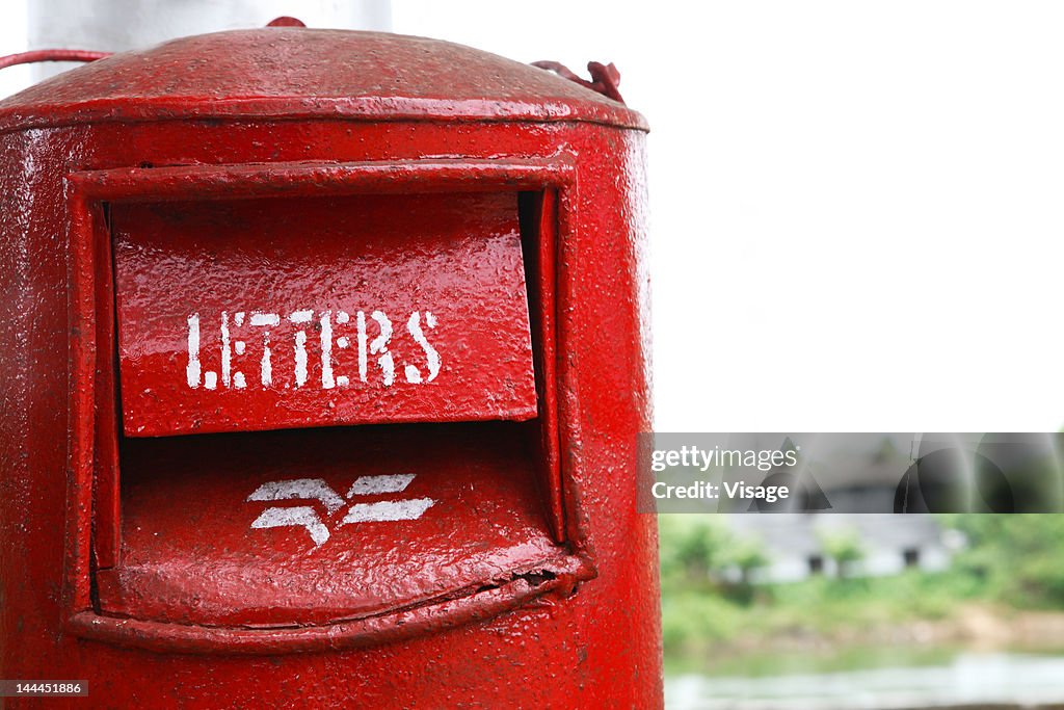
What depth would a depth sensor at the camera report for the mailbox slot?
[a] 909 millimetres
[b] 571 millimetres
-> a
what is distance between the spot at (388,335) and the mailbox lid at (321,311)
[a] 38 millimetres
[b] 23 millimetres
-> a
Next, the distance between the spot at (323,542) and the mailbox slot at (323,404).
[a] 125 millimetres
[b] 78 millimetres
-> b
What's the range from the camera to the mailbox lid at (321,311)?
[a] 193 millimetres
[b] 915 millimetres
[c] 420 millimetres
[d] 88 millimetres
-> b
